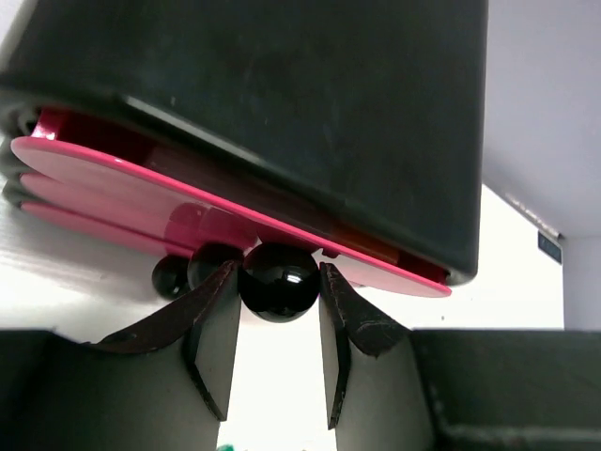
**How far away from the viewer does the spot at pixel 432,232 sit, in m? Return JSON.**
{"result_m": 0.141}

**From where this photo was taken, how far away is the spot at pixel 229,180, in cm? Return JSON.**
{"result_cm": 10.4}

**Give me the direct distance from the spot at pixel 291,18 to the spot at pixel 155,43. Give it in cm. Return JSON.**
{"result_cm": 4.6}

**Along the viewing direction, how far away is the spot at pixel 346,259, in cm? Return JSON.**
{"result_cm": 13.6}

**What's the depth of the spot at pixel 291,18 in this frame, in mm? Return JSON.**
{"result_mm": 113}

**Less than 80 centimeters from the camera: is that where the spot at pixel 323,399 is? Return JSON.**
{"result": true}

